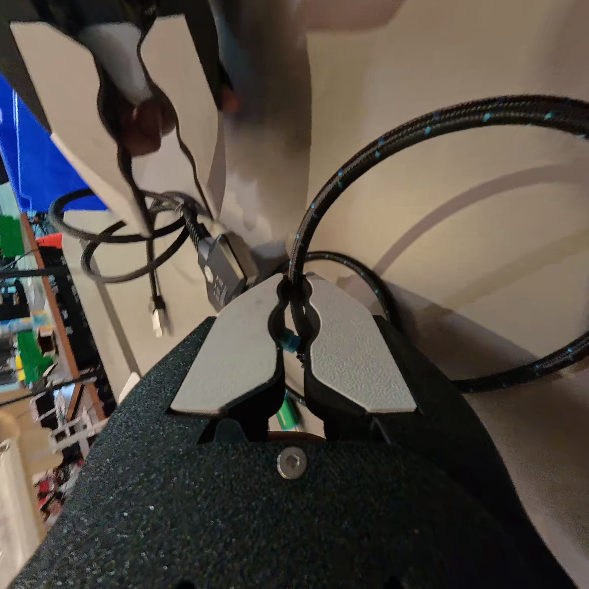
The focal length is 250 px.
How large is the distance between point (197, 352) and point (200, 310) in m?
0.225

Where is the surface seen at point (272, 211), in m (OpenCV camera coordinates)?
(-0.018, -0.068, 0.204)

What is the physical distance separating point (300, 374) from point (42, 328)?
1998 mm

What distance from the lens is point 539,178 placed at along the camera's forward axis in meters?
0.109

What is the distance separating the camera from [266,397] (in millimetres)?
70

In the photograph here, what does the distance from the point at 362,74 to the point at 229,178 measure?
13.3 cm

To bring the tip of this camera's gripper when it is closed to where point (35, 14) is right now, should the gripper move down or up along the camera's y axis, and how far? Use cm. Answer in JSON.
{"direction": "up", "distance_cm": 10.8}

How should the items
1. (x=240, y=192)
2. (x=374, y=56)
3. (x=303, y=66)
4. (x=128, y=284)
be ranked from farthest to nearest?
(x=128, y=284)
(x=240, y=192)
(x=303, y=66)
(x=374, y=56)

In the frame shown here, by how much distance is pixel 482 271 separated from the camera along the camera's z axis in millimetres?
125

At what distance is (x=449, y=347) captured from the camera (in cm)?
13.9

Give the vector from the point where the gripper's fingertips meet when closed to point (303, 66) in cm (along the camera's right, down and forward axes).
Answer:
(0.7, -14.7, 2.6)

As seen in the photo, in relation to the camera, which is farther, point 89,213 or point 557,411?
point 89,213

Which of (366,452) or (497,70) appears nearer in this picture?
(366,452)

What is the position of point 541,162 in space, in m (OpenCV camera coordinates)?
(0.107, -0.057, 0.108)

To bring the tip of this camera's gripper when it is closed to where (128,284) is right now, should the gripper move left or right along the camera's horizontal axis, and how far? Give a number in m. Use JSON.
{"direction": "left", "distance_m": 0.276}

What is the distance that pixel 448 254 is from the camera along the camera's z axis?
0.133 meters

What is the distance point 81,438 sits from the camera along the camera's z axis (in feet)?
4.515

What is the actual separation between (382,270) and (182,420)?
13.5 cm

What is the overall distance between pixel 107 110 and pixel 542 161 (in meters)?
0.207

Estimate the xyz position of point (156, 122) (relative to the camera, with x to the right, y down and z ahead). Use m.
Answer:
(-0.095, -0.118, 0.171)

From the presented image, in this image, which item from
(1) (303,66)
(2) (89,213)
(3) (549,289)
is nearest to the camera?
(3) (549,289)

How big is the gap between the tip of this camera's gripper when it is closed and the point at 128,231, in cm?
36.5

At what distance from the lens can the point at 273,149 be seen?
19.5cm

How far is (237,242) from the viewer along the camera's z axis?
178 millimetres

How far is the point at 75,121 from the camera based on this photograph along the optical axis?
115mm

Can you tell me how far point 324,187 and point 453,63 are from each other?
0.333 ft

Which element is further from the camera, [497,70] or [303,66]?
[303,66]
